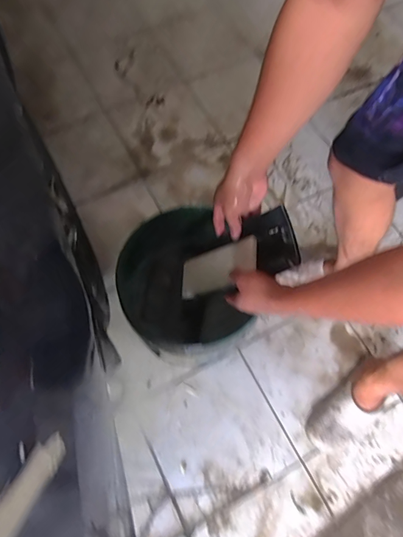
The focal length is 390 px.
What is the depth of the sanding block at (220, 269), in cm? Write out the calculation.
Opposite edges: (183, 282), (256, 254)
Actual size: about 14.2 cm
Size in pixels = sqrt((256 - 183)^2 + (282 - 254)^2) = 78 px
Distance = focal length * actual size / size in pixels = 390 * 14.2 / 78 = 71.0 cm
